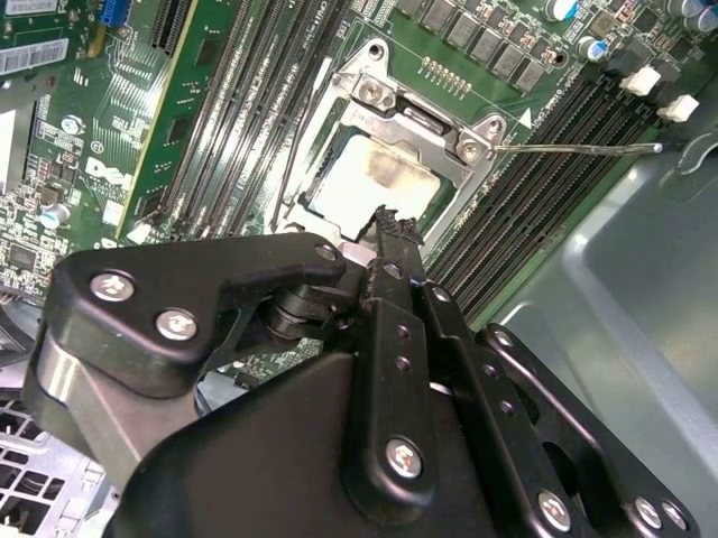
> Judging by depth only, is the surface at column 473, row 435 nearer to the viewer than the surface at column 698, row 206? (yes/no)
Yes.
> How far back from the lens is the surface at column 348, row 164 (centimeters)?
Roughly 18.0 centimeters.
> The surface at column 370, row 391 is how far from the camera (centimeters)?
Roughly 7.3 centimeters.
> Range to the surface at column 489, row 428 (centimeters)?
Roughly 7.7 centimeters.
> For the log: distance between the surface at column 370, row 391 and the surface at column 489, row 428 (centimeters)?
Roughly 2.3 centimeters.
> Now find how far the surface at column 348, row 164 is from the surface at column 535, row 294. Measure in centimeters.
Roughly 11.1 centimeters.
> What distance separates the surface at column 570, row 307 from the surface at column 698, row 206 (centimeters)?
Roughly 6.0 centimeters.
